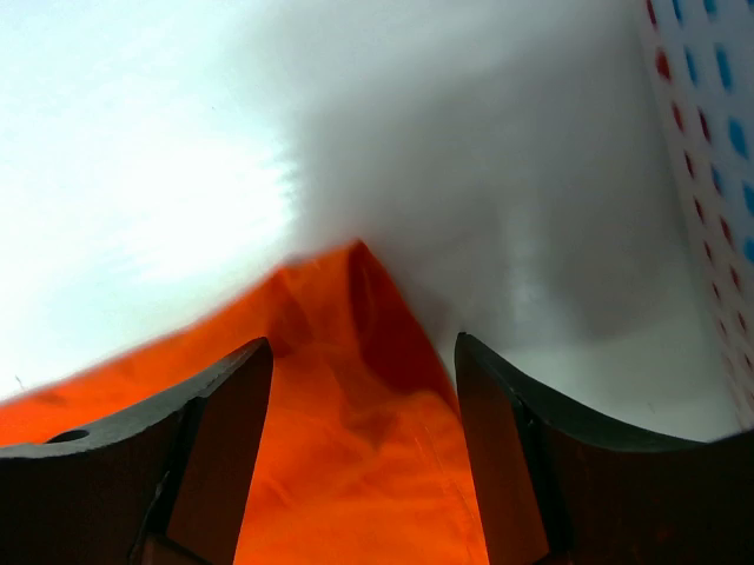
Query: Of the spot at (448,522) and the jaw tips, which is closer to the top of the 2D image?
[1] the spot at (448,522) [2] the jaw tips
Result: [2]
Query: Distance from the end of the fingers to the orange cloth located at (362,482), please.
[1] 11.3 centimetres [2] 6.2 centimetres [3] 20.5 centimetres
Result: [2]
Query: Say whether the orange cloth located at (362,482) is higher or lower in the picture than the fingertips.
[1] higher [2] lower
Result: [2]
